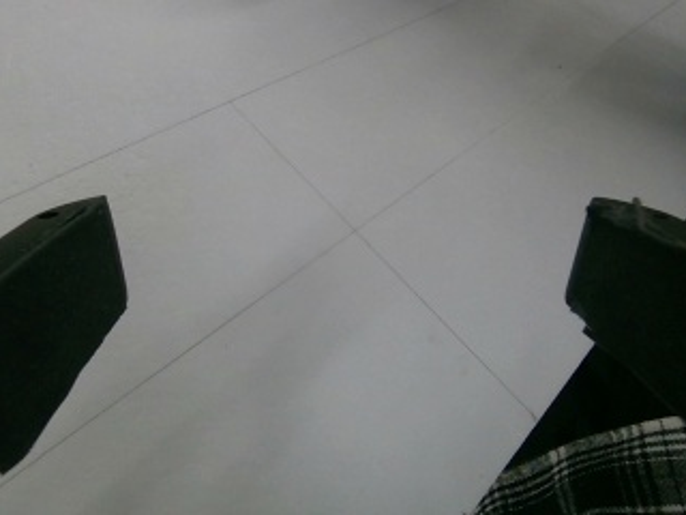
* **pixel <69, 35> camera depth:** 8.8 in.
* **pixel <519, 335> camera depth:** 8.2 in.
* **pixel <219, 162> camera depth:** 8.3 in.
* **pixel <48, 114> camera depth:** 7.8 in.
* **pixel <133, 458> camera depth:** 5.7 in.
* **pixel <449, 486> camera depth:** 6.6 in.
